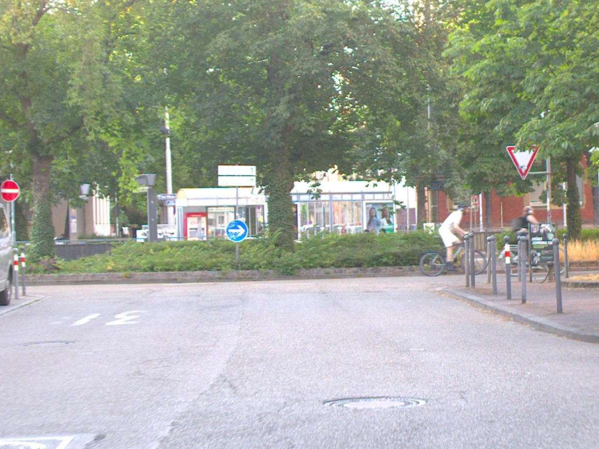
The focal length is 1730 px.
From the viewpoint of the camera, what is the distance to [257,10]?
4559 cm

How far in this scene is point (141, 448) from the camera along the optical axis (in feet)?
36.4

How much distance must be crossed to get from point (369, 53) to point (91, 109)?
918 centimetres

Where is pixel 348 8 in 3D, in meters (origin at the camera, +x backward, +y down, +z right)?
(-43.79, -5.42, 1.23)

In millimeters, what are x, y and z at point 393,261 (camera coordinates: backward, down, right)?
(-46518, 994, 2522)

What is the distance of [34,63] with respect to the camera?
47.6 metres

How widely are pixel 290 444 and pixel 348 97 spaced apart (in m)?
34.8

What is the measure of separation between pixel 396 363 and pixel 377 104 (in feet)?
93.9

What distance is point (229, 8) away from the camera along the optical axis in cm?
4796

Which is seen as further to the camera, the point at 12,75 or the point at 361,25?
the point at 12,75

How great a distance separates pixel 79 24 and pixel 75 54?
2.16 meters

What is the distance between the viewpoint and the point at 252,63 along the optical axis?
49.0 meters

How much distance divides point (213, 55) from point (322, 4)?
18.0 feet

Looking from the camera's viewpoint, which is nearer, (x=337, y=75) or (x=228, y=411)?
(x=228, y=411)

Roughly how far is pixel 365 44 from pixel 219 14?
14.0 ft

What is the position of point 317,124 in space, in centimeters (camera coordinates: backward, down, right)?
(-5015, -288, 54)

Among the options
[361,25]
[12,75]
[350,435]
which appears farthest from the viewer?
[12,75]

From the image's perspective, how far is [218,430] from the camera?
12.0 m

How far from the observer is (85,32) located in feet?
150

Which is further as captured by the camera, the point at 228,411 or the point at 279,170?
the point at 279,170

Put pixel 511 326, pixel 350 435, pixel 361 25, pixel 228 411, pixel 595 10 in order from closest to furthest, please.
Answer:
pixel 350 435
pixel 228 411
pixel 511 326
pixel 595 10
pixel 361 25

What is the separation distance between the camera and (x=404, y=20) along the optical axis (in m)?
43.9

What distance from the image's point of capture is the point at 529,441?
1125 centimetres
